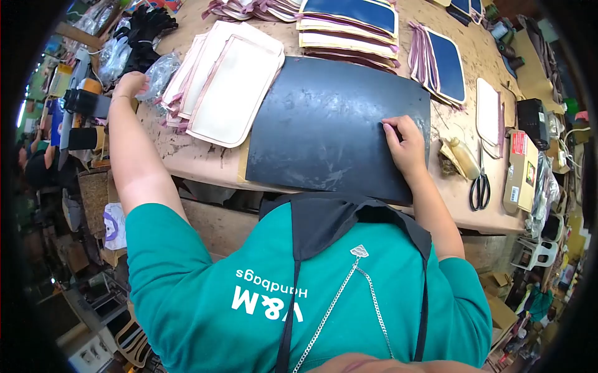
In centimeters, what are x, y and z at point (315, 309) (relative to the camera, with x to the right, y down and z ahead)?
(1.2, 13.0, 16.8)

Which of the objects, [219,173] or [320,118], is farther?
[219,173]

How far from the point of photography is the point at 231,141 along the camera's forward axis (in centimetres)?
37.7

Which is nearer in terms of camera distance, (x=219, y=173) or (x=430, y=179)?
(x=430, y=179)

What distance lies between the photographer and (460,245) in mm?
273

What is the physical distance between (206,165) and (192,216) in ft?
1.070

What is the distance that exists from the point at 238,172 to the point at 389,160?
33.7 centimetres

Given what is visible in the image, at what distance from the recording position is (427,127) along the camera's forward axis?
0.367 m

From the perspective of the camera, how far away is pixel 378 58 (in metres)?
0.365

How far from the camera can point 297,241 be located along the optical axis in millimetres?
227

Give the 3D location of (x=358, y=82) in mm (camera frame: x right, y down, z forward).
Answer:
(121, -226, 369)

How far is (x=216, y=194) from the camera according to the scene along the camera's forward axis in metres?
1.153

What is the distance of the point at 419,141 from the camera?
309mm

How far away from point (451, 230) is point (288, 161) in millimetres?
361

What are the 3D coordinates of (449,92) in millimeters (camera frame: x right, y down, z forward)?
(377, -238, 348)

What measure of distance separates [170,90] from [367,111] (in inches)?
18.35

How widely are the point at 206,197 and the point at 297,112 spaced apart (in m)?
1.053

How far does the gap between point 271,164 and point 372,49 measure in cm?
34.8

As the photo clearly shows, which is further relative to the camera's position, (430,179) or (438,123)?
(438,123)

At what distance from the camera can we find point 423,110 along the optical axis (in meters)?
0.366

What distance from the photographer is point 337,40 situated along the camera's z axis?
13.38 inches
